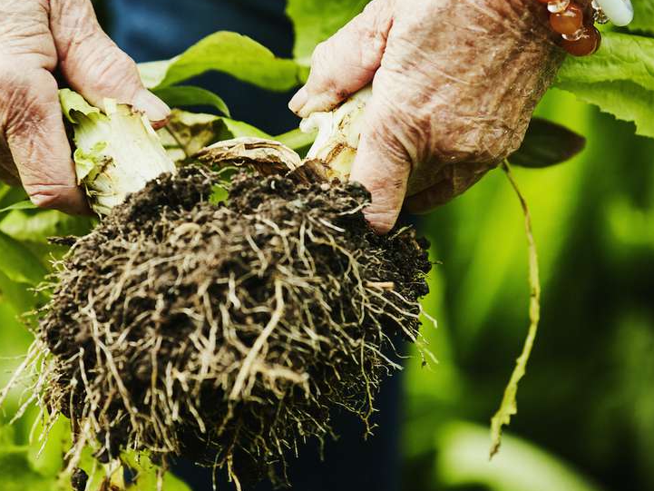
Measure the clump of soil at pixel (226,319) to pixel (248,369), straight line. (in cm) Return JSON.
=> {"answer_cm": 1.7}
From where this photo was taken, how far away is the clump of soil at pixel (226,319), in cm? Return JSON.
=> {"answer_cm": 55.7}
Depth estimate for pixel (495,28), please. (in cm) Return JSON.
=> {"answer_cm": 59.1}
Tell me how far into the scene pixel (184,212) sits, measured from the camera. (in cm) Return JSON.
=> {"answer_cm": 58.5}
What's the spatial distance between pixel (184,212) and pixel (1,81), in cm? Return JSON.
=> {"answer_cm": 7.3}
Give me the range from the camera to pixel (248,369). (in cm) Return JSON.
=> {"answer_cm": 55.1}
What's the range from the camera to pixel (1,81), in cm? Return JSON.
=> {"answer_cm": 59.1}
